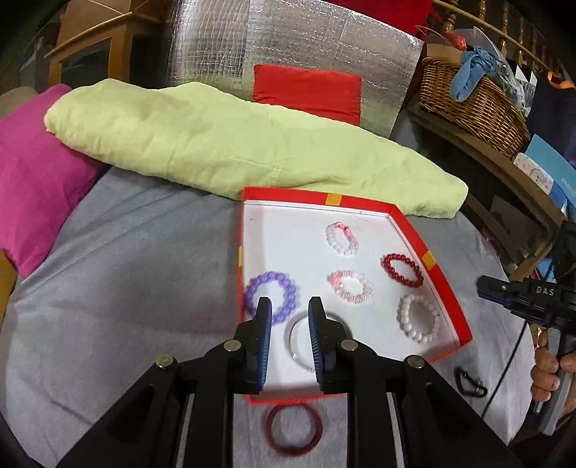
Q1. How far is the green pillow @ (216, 144) from where the picture was taken?
A1. 268 millimeters

Q2. How far is the red box @ (410, 233) from where the picture was taken?
A2. 322 millimeters

Q3. How far is the surface at (405, 332) from where the picture was taken?
A3. 212 millimeters

Q4. How far is the surface at (417, 125) from where the picture was taken?
A4. 822 millimeters

Q5. How far is the surface at (439, 273) from where the picture was taken?
A5. 259 millimeters

Q6. How far is the surface at (141, 403) from where the picture was taken?
A6. 44 millimeters

Q7. Please report the distance between the lens and the surface at (287, 237).
A7. 283 millimeters

Q8. does the surface at (259, 236) sit closer to the lens than the surface at (320, 153) does
A8. Yes

